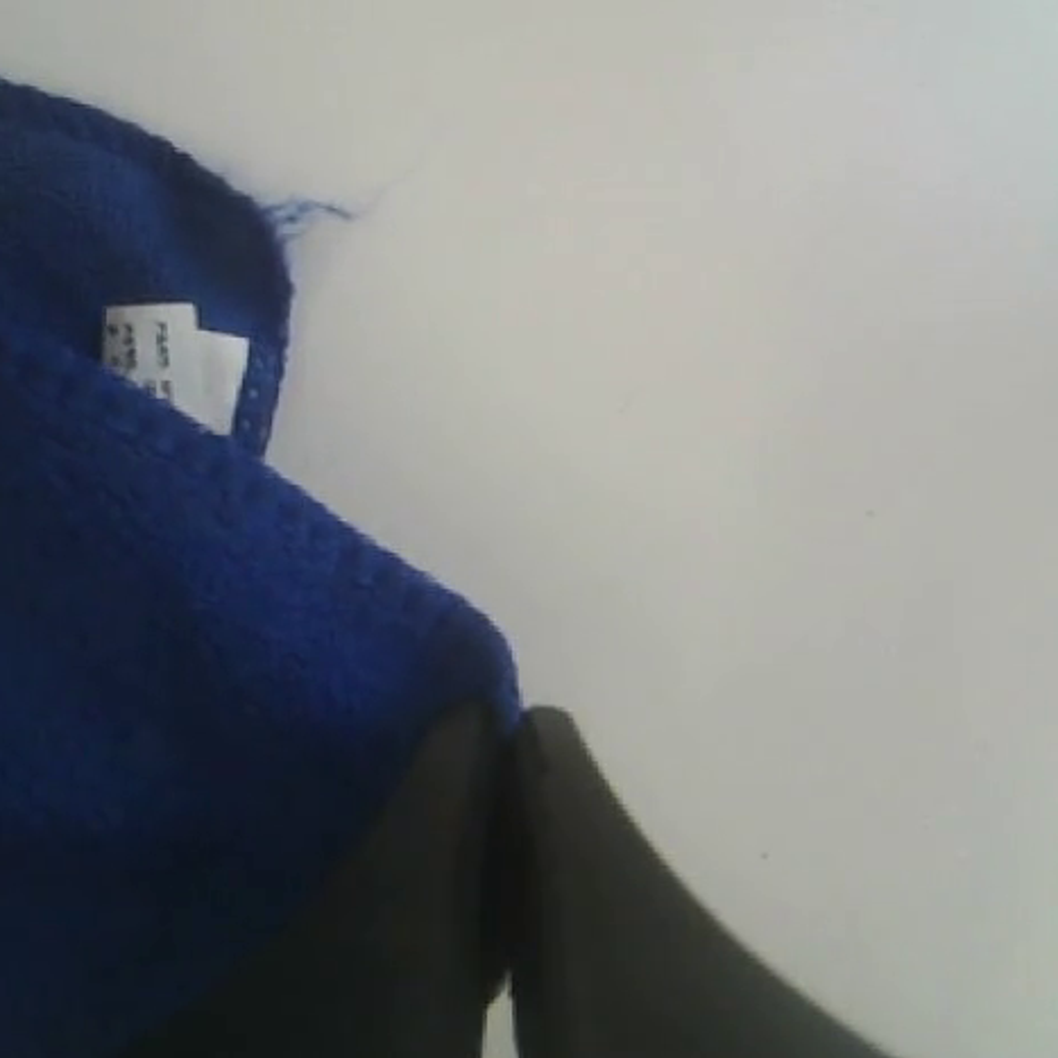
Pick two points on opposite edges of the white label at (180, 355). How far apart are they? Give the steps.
Actual size ≈ 2.1 cm
Edges: (106, 310), (238, 390)
Size in pixels = √((238 - 106)² + (390 - 310)²) = 154 px
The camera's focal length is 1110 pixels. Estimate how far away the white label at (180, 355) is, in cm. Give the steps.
Depth = focal length · actual size / size in pixels = 1110 · 2.1 / 154 = 15.1 cm
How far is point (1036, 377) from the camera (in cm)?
19.5
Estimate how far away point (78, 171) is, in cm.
16.5
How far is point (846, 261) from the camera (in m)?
0.189
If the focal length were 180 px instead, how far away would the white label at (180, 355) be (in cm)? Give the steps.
Depth = focal length · actual size / size in pixels = 180 · 2.1 / 154 = 2.5 cm
